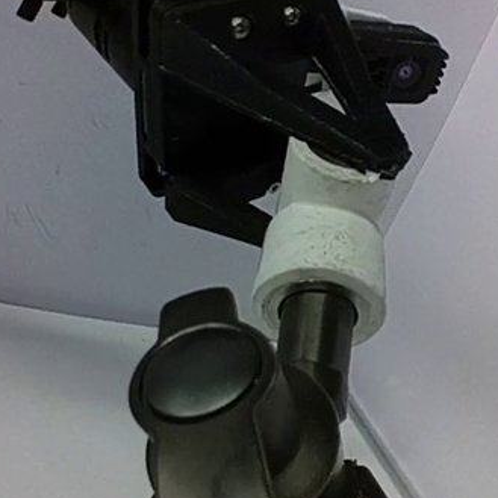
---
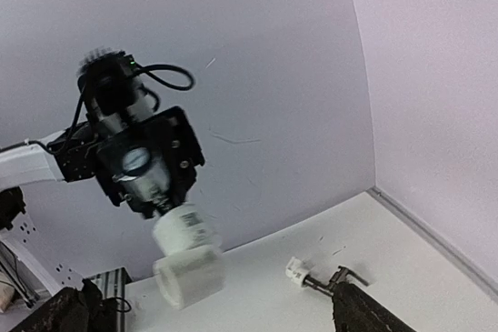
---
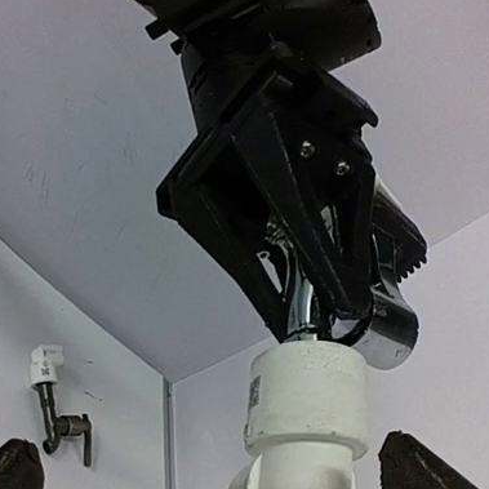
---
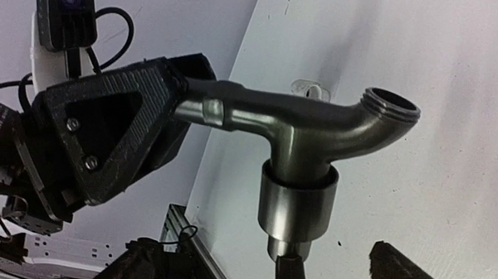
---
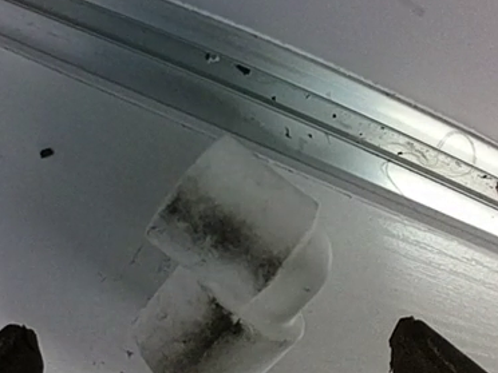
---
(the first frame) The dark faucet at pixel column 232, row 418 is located 1.5 inches from the end effector's fingertips.
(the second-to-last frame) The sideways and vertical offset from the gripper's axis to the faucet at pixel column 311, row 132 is 0.6 inches to the right and 1.7 inches up.
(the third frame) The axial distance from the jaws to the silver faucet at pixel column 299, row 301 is 2.5 inches.
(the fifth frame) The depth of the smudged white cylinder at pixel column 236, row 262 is 3.9 inches.
